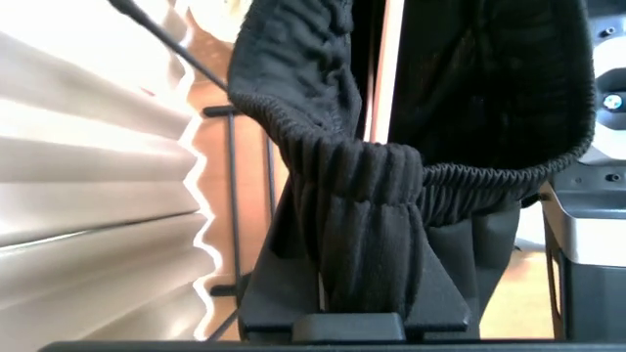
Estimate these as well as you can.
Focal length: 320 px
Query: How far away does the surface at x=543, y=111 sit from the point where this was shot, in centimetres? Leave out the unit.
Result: 16.2
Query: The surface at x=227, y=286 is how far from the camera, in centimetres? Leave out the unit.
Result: 136.2
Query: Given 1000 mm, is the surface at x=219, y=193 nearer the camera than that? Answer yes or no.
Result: No.
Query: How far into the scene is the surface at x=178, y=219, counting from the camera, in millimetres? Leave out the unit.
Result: 1190
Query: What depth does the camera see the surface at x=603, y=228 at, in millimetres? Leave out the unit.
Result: 332
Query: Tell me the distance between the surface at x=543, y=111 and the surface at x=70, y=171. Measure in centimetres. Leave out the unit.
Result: 95.1
